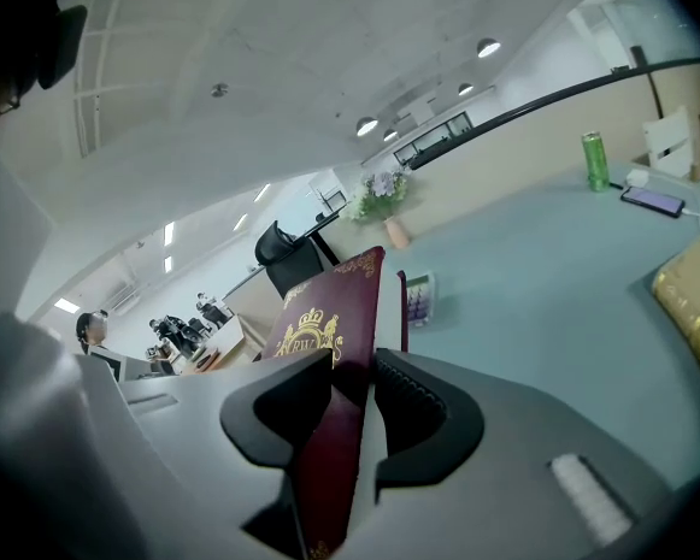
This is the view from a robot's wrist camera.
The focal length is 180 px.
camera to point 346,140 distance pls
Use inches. 179.4
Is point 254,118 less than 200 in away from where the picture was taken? Yes
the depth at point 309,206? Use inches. 194.4
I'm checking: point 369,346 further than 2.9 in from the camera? Yes
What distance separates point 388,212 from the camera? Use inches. 25.0
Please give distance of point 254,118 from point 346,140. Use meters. 3.151
